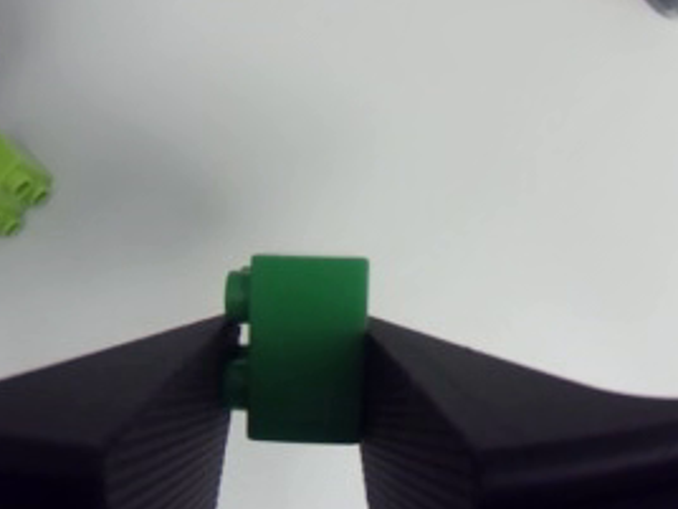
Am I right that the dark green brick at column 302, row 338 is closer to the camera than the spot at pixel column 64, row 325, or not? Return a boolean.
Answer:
true
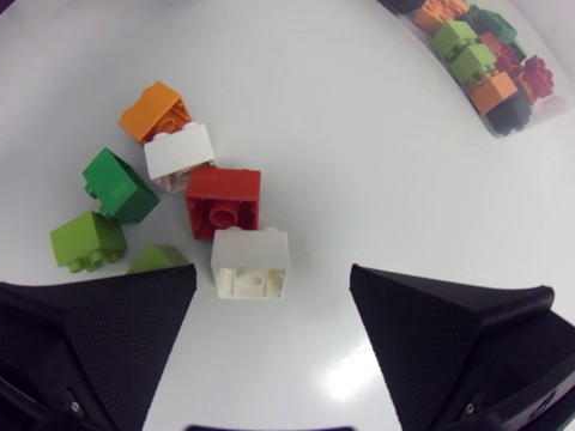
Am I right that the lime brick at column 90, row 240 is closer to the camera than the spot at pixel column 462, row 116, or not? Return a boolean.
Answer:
true
